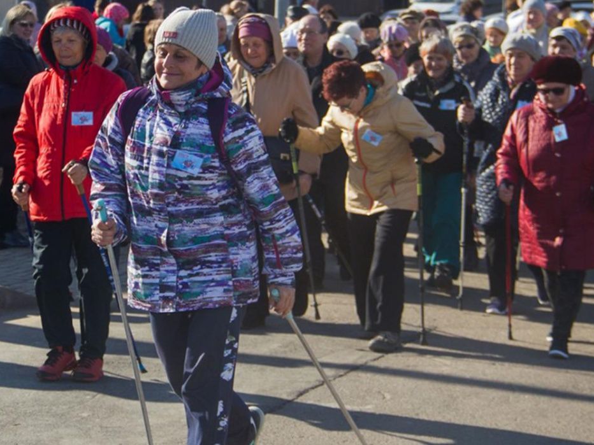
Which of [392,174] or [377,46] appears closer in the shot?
[392,174]

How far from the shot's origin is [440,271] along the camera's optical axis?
9.60 metres

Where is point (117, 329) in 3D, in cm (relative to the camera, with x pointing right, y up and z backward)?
(-120, -72, -797)

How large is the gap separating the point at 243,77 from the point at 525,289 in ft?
10.7

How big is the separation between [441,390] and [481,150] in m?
2.71

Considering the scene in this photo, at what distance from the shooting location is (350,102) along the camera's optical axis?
24.5ft

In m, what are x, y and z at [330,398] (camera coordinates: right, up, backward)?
(0.18, -0.97, -6.52)

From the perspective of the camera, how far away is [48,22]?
6.51 meters

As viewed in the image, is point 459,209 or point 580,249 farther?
point 459,209

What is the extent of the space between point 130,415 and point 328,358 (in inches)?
65.4

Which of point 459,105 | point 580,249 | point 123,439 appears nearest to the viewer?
point 123,439

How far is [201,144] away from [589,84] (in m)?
5.71

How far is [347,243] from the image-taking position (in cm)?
982

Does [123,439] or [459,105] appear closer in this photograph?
[123,439]

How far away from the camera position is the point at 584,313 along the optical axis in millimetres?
8961

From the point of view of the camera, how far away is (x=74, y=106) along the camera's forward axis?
650cm

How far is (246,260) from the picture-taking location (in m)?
4.72

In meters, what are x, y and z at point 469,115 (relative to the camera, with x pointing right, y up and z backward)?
(1.25, 0.78, -8.60)

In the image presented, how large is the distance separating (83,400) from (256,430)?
5.05ft

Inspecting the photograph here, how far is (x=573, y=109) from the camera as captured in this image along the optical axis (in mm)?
7422

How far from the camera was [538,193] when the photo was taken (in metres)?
7.56

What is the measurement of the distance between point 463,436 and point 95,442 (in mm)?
1828

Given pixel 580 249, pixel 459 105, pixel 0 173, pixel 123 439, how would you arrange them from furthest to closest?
pixel 0 173, pixel 459 105, pixel 580 249, pixel 123 439
